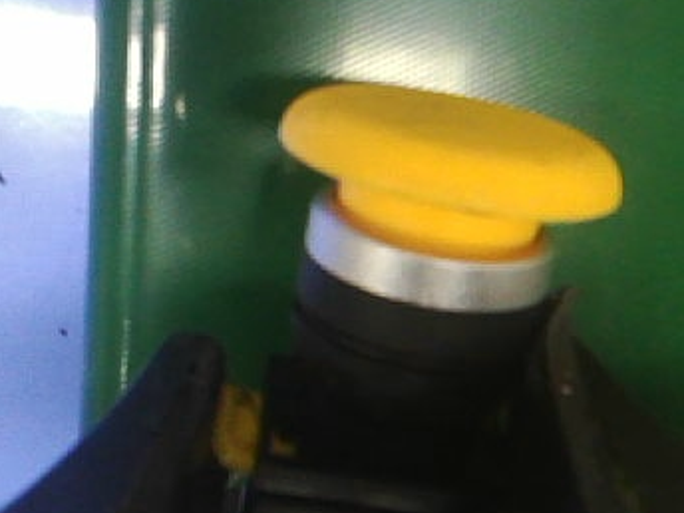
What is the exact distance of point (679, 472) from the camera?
8.8cm

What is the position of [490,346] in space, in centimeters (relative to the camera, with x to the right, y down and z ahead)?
(1.7, 1.0, 11.2)

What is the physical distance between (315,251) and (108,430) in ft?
0.10

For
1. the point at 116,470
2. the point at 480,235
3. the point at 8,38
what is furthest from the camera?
the point at 8,38

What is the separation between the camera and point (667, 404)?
0.16 meters

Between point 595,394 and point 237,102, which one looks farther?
point 237,102

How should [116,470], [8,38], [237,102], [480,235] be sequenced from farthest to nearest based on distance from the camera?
[8,38], [237,102], [480,235], [116,470]

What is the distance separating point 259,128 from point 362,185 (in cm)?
3.7

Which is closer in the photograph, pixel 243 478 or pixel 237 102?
pixel 243 478

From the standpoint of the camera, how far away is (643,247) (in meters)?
0.15

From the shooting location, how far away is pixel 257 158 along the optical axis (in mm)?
145

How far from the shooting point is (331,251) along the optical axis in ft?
0.37

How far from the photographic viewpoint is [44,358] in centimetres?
21.5

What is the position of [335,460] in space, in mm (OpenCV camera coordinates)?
(-1, 23, 115)

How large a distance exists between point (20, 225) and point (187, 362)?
109 mm

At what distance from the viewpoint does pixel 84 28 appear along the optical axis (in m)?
0.20

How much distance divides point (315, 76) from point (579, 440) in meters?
0.07

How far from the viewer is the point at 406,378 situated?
11.1cm

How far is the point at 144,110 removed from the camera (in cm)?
14.3

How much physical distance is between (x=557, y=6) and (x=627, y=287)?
4.6cm

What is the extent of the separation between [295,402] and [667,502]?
4.7 centimetres

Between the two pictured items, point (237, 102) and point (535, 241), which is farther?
point (237, 102)

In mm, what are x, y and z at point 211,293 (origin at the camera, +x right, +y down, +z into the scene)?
(-20, 5, 149)
